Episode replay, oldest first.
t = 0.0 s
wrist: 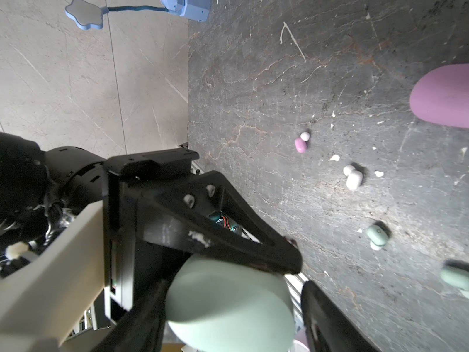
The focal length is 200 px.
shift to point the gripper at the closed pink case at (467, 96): 170 millimetres right, then 72 millimetres up
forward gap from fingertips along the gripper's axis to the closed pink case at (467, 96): 89 millimetres
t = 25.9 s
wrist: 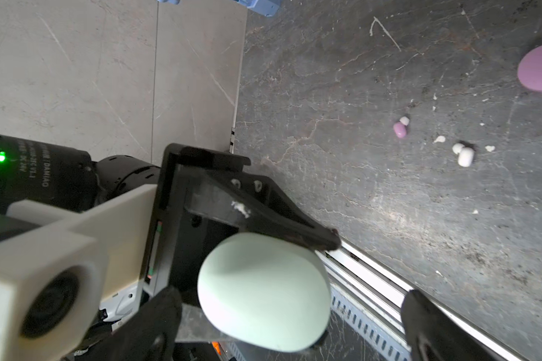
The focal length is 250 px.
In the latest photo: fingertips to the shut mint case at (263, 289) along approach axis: 9 millimetres
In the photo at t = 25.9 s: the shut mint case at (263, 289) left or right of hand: left
